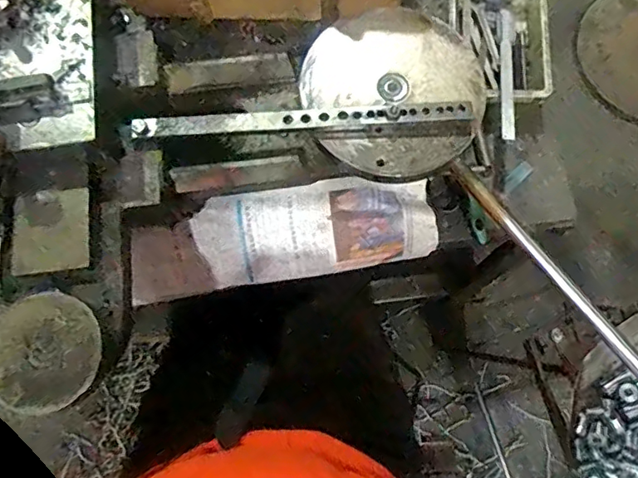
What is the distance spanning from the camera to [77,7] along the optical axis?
0.520m

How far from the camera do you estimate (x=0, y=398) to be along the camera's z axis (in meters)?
0.463

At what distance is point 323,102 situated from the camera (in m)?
0.555

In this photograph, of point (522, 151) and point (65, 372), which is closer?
point (65, 372)

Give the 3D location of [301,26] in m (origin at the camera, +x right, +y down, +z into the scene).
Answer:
(-0.022, -0.292, 0.737)

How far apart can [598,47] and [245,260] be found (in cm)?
141.2

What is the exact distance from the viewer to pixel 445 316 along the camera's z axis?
1312 millimetres

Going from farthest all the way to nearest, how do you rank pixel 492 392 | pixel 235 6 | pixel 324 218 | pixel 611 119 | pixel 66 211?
pixel 611 119, pixel 492 392, pixel 235 6, pixel 324 218, pixel 66 211

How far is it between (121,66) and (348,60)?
0.756 feet

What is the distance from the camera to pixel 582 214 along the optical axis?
1.465 m

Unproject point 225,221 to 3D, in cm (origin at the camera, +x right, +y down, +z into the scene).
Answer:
(-10.8, -2.1, 63.1)

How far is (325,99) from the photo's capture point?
1.830 feet

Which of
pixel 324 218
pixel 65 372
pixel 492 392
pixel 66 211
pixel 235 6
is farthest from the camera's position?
pixel 492 392

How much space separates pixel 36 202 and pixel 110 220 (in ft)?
0.232

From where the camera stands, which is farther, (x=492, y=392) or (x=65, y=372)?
(x=492, y=392)

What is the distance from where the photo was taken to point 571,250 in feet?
4.870

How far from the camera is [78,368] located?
0.461m

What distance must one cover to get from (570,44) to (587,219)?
530mm

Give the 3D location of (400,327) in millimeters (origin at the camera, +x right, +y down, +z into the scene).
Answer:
(206, 221, 1322)

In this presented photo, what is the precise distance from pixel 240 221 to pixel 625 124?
135.1 centimetres

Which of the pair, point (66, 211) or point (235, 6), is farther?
point (235, 6)

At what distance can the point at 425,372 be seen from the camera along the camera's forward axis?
4.278 ft

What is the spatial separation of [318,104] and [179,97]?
0.153 meters
